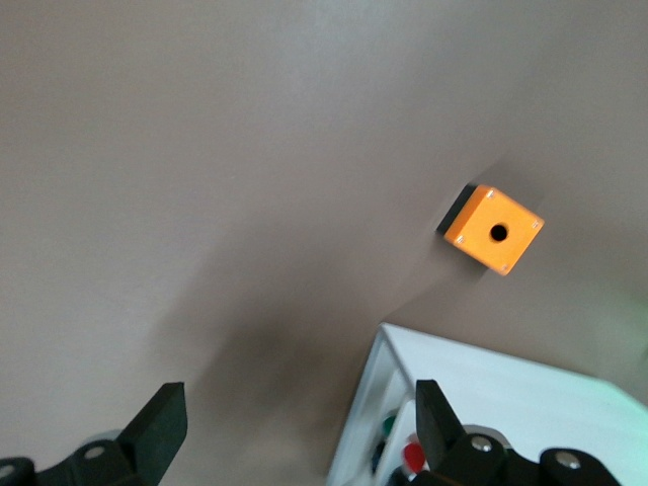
Prompt: How far must I push the gripper forward so the fingertips line up with the orange box at [487, 225]? Reply in plain English.
Response: About 274 millimeters, forward only.

Prompt: Vertically, in the tool's frame, how far is it from the tool tip's line to the orange box at [487, 225]? Reply in plain English.
Response: About 50 millimeters up.

Prompt: How far must I translate sideways so my jaws align with the orange box at [487, 225]? Reply in plain English.
Response: Estimate: 192 millimeters to the right.

